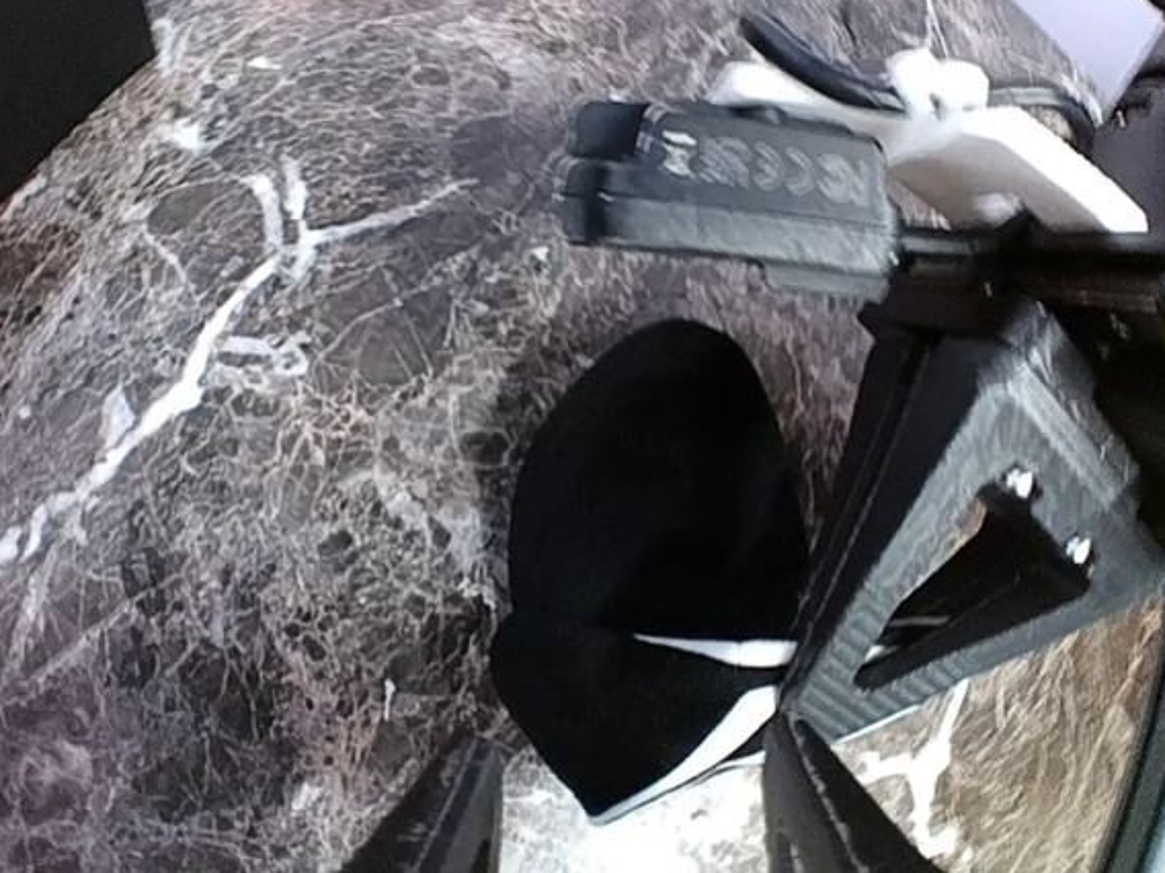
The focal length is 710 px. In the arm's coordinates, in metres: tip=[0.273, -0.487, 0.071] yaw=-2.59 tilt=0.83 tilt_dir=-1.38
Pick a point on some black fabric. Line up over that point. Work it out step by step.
Black fabric: pixel (655, 511)
Where the gripper would land: (581, 736)
Offset right in the picture ≈ 0.027 m
Offset up in the picture ≈ 0.047 m
Picture right, in the arm's axes = (cos(yaw), sin(yaw)) = (cos(-2.59), sin(-2.59)) = (-0.852, -0.524)
Picture up, in the arm's axes = (-sin(yaw), cos(yaw)) = (0.524, -0.852)
Move = offset right × picture right + offset up × picture up = 0.027 × (-0.852, -0.524) + 0.047 × (0.524, -0.852) = (0.002, -0.054) m
New position = tip + move = (0.273, -0.487) + (0.002, -0.054) = (0.275, -0.541) m
Distance to move = √(0.002² + (-0.054)²) = 0.054 m
Lined up before moving (within 0.02 m)? 0.054 ≥ 0.02, so no
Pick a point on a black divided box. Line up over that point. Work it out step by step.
Black divided box: pixel (62, 13)
Where the gripper would land: (581, 736)
Offset right in the picture ≈ -0.129 m
Offset up in the picture ≈ 0.137 m
Picture right, in the arm's axes = (cos(yaw), sin(yaw)) = (cos(-2.59), sin(-2.59)) = (-0.852, -0.524)
Picture up, in the arm's axes = (-sin(yaw), cos(yaw)) = (0.524, -0.852)
Move = offset right × picture right + offset up × picture up = -0.129 × (-0.852, -0.524) + 0.137 × (0.524, -0.852) = (0.182, -0.049) m
New position = tip + move = (0.273, -0.487) + (0.182, -0.049) = (0.455, -0.536) m
Distance to move = √(0.182² + (-0.049)²) = 0.188 m
Lined up before moving (within 0.02 m)? 0.188 ≥ 0.02, so no
